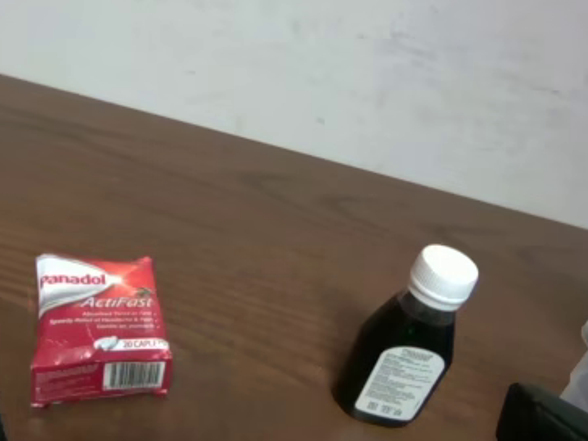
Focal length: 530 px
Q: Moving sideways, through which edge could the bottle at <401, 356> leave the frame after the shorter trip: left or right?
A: Right
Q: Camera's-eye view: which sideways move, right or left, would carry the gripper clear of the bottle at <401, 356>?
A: Left
